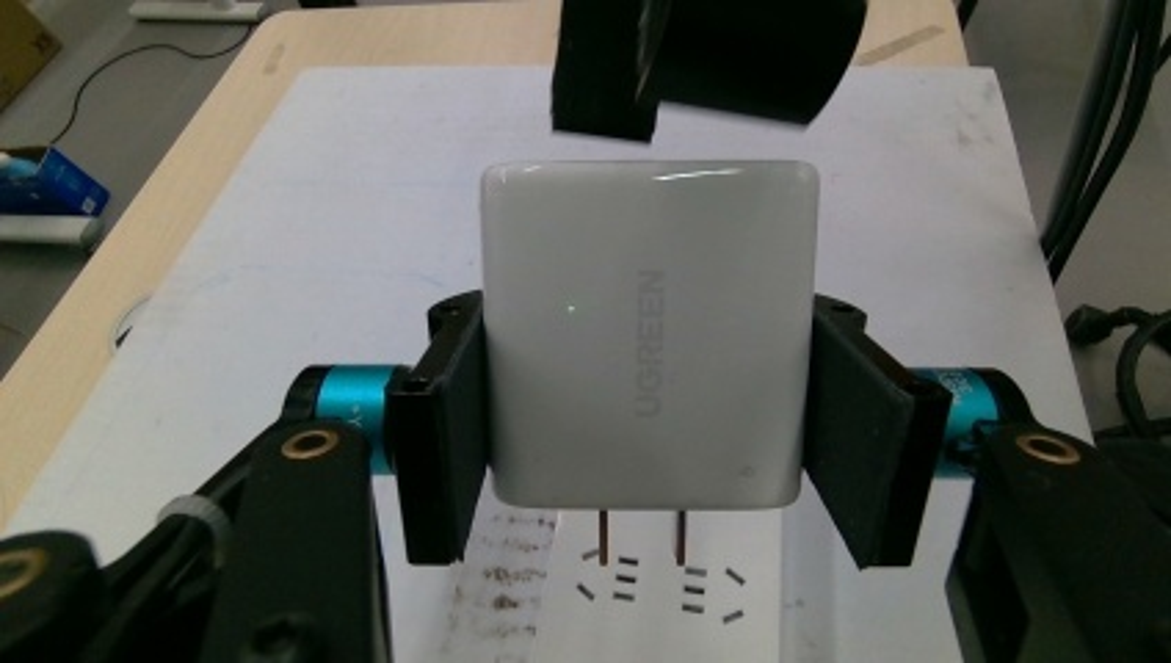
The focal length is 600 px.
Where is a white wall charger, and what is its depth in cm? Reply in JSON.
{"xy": [647, 255], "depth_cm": 8.4}
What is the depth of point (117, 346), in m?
0.351
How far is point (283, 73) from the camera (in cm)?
48.1
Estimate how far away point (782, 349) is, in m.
0.086
